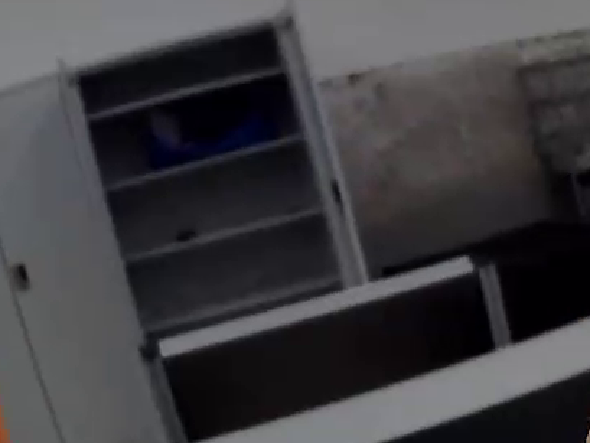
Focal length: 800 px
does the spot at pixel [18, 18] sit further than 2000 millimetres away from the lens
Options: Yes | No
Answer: Yes
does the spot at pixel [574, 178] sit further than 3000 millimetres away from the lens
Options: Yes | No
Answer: Yes
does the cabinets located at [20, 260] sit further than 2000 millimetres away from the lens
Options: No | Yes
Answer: Yes
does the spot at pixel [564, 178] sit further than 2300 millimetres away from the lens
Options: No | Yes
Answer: Yes
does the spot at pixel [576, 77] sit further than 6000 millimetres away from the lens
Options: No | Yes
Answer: No
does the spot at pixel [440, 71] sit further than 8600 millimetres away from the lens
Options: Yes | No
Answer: No
